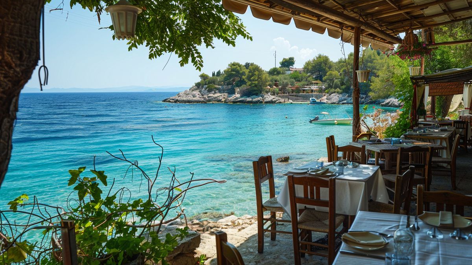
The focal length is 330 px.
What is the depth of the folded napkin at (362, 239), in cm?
184.8
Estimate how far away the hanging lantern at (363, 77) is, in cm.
631.2
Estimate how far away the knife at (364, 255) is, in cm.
169.5
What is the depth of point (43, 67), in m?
0.999
